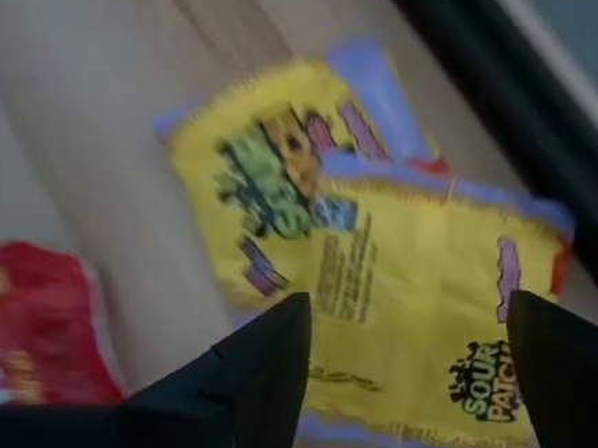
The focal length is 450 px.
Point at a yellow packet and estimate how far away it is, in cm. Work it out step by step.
Position in the image: (428, 244)
Edges: (404, 440), (449, 180)
Apparent span = sqrt((449 - 404)^2 + (440 - 180)^2) = 264 px
Physical span: about 7.3 cm
Depth = focal length * physical span / apparent span = 450 * 7.3 / 264 = 12.4 cm
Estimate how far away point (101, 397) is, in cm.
12.3
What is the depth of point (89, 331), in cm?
12.5
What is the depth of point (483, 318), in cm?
11.8
